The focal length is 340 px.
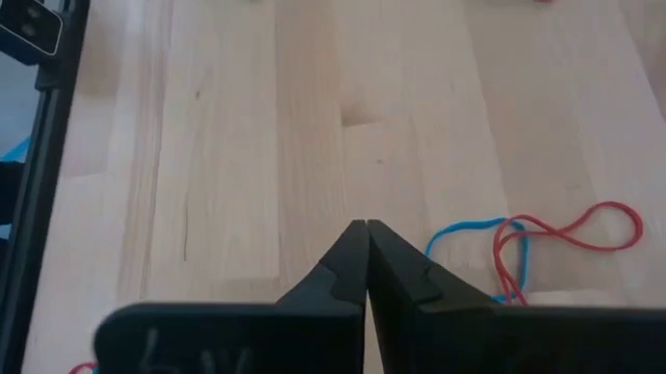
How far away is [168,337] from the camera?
1.34 inches

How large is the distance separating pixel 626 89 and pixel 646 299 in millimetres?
121

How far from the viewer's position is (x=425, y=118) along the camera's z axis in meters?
0.220

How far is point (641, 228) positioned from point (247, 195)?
22.9 cm

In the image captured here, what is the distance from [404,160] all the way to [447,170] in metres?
0.027

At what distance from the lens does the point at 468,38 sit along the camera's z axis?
0.759ft

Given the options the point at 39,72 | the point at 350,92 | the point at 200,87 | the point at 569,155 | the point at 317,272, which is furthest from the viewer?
the point at 39,72

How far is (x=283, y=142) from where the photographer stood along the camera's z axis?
235mm

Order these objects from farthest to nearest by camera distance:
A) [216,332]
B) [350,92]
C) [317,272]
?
1. [350,92]
2. [317,272]
3. [216,332]

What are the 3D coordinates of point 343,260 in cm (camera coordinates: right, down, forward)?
(0.3, 1.7, 7.6)

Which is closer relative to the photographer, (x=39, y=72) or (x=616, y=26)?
(x=616, y=26)

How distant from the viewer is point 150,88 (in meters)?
0.272

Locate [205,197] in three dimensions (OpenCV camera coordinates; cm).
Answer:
(-8.7, 0.8, 23.4)

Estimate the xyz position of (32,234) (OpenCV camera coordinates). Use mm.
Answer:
(-223, 36, 251)

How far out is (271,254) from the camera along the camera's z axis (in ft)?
0.701

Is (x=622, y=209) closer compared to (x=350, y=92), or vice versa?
(x=622, y=209)

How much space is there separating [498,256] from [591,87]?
0.121m

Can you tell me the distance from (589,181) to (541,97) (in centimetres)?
5.8

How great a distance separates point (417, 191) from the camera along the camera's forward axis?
0.681 feet

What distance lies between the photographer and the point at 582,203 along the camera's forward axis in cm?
18.8

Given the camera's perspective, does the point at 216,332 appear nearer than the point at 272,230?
Yes

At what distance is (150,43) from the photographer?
28.7cm

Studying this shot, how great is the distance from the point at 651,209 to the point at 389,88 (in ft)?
0.535
